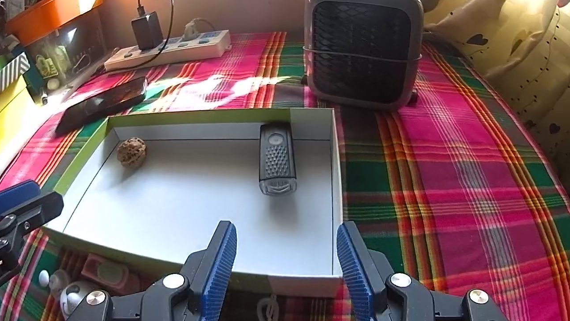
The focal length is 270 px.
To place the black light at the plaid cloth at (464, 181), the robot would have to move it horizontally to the right in the image.
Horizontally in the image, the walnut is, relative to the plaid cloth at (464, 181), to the left.
